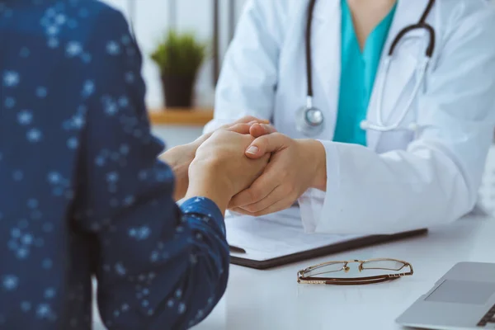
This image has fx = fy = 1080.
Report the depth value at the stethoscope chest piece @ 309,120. About 1.64 metres
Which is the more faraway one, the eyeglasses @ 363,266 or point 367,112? Point 367,112
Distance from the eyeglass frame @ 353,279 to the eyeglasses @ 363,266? About 0.04 metres
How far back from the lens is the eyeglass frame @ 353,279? About 1.20 metres
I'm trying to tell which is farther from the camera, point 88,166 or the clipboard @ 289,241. The clipboard @ 289,241
